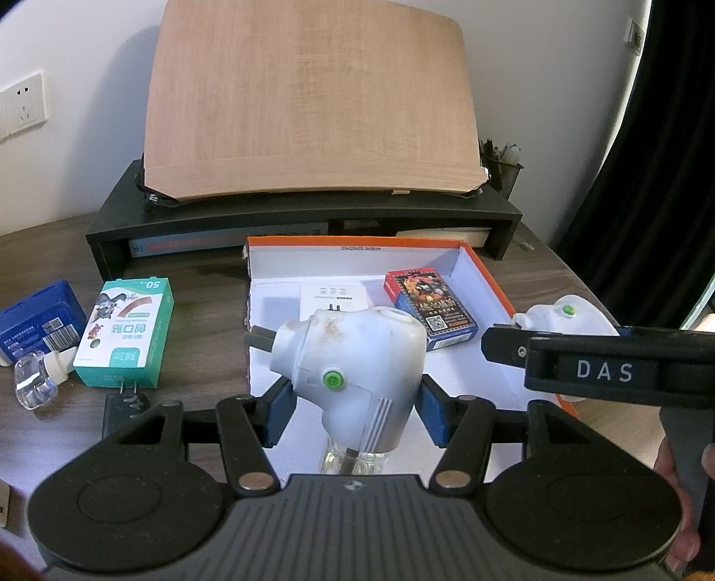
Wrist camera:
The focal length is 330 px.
How much farther the spot at pixel (553, 137) is than the spot at pixel (265, 185) from the camera: 275 millimetres.
Along the camera's viewing axis, the spot at pixel (289, 196) is 301 millimetres out.
Relative to the camera, the spot at pixel (404, 385) sits at a depth of 123 millimetres.
Measured from the camera, the spot at pixel (385, 348) is 123 millimetres away.
The spot at pixel (285, 214) appears at a camera distance of 290 millimetres.
Going straight from the spot at pixel (177, 72) to the spot at pixel (285, 214) covers 205 millimetres.
The camera sees the spot at pixel (177, 72) at a depth of 245 millimetres.
